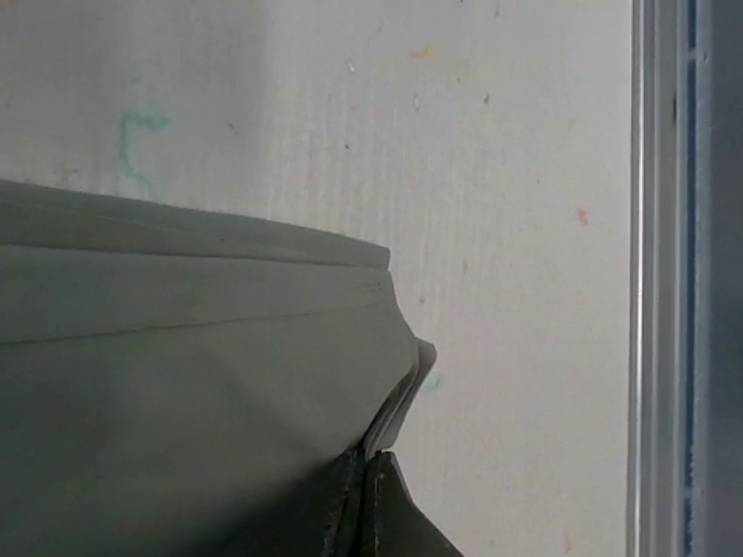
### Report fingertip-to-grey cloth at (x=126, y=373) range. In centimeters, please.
roughly 6.1cm

